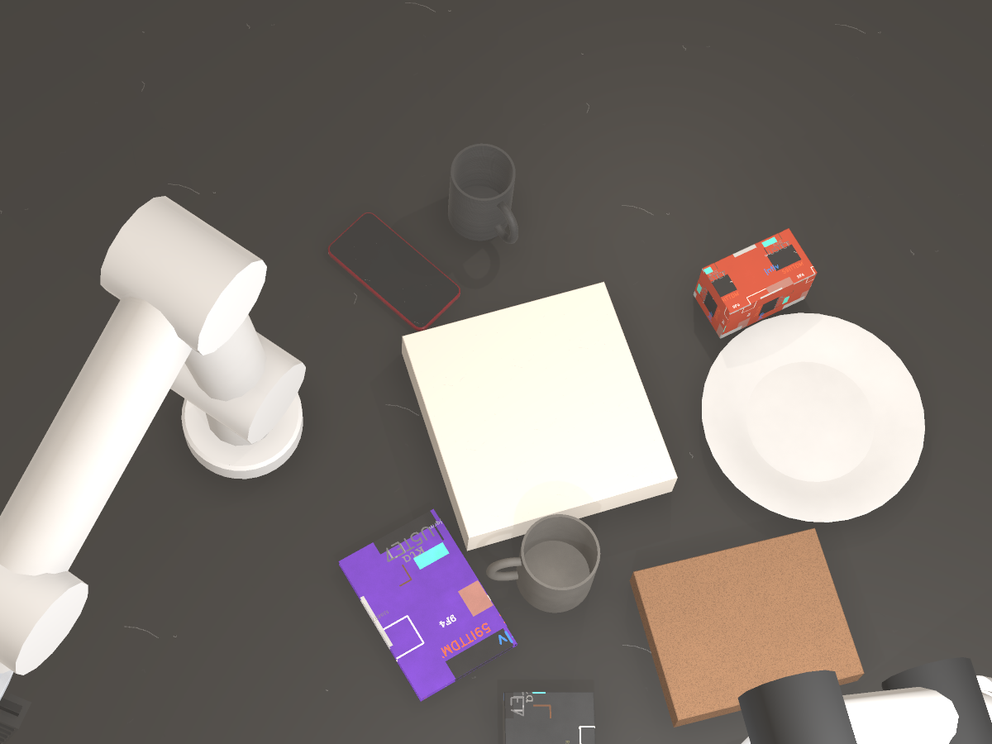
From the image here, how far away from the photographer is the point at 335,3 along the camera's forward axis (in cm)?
250.9

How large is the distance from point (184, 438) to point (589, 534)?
19.00 inches

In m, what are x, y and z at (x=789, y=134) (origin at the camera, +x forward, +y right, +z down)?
(2.471, 0.369, -0.298)

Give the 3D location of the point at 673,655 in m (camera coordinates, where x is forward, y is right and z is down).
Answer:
(2.163, 0.195, 0.312)

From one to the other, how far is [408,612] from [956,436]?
0.68 meters

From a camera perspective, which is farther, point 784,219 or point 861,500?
point 784,219

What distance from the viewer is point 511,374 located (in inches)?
89.35

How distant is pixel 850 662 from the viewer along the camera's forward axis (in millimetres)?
2172

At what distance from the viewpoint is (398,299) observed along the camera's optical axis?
92.26 inches

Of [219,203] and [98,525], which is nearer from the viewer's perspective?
[98,525]

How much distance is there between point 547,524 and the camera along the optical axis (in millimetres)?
2182

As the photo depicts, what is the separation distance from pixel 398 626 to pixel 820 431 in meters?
0.55

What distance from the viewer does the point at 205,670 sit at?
2165 millimetres

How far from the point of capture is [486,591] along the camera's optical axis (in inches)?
87.31

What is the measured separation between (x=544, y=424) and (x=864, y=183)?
0.54 meters

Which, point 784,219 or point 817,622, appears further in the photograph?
point 784,219

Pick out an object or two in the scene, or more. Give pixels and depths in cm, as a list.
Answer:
- mug [553, 563]: 223.1 cm
- box [536, 414]: 225.2 cm

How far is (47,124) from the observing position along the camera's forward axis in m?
2.42
